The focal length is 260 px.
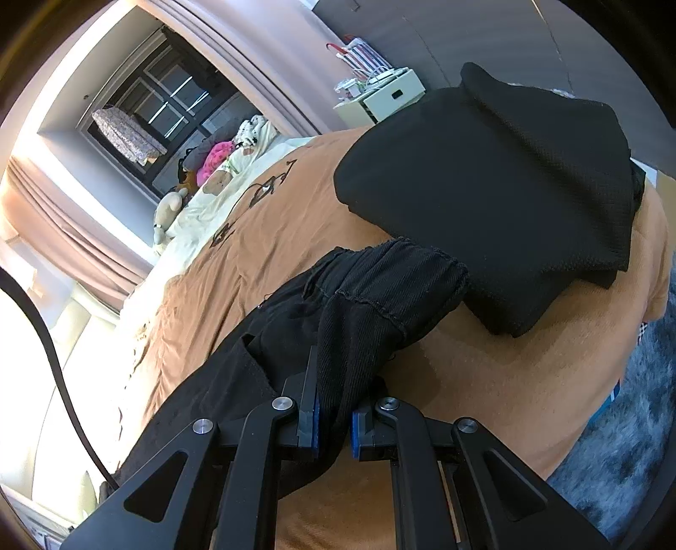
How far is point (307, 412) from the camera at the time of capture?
0.245 feet

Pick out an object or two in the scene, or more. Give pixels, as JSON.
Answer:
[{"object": "pants", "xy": [380, 305]}]

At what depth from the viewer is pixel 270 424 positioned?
66mm

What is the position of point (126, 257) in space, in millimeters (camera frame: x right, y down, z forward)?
(-1243, -171, 1194)

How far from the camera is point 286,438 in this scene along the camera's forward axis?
6.5cm

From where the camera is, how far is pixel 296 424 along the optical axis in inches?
2.78

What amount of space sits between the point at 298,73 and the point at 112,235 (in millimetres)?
1470

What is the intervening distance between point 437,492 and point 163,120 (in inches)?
110.75

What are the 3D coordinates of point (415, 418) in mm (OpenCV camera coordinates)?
(23, 39, 69)

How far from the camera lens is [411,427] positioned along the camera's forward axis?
0.065m

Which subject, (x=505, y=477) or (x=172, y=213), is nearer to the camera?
(x=505, y=477)

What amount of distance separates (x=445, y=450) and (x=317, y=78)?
1801 millimetres

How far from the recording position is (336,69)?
4.129ft

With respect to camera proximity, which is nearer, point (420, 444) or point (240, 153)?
point (420, 444)

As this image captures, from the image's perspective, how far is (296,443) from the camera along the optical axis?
6.4 centimetres

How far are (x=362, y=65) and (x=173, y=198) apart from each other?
57.29 inches

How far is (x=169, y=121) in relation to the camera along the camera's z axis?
5.652 feet
